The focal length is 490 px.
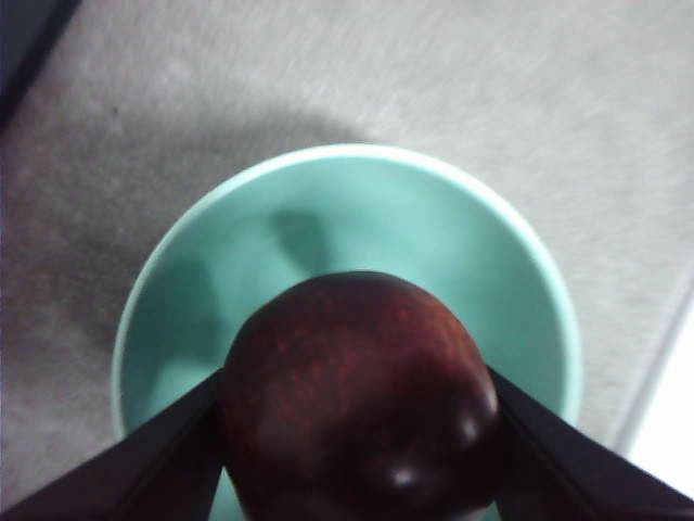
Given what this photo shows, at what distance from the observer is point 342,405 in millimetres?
83

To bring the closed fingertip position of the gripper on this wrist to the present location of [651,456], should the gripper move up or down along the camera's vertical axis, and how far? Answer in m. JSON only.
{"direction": "down", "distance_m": 0.050}

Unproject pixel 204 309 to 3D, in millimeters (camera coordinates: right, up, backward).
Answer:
(-46, -15, -151)

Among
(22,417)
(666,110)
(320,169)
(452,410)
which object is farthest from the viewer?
(666,110)

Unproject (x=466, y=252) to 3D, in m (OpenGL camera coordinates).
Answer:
(0.034, 0.003, -0.152)

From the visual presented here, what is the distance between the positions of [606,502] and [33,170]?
0.609 feet

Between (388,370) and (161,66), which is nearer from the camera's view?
(388,370)

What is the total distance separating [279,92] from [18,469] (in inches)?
6.24

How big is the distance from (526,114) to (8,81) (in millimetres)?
183

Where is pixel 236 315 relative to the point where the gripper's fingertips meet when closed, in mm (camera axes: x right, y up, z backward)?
(-40, 12, -40)

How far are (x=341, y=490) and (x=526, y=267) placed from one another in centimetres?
8.6

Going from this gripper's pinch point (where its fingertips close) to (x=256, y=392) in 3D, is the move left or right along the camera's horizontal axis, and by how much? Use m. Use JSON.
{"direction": "left", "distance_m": 0.019}

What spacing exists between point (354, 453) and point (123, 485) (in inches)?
1.39

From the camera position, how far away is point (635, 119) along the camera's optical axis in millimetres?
200

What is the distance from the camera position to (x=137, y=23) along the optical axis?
0.172 m

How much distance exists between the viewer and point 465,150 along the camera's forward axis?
0.620 feet

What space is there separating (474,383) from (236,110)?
132 millimetres

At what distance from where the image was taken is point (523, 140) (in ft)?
0.632

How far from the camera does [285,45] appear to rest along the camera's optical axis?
0.179 m

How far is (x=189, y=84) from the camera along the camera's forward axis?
0.572ft

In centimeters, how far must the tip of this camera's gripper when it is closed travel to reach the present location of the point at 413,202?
5.6

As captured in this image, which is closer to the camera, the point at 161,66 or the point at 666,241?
the point at 161,66

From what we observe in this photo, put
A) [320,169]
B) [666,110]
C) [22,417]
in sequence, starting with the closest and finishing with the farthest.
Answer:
[320,169] → [22,417] → [666,110]

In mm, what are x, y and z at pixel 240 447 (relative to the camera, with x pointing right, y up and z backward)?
(-20, -33, -88)

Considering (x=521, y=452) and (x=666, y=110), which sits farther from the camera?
(x=666, y=110)

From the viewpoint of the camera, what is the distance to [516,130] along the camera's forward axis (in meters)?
0.192

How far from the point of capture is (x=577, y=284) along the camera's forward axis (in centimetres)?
19.7
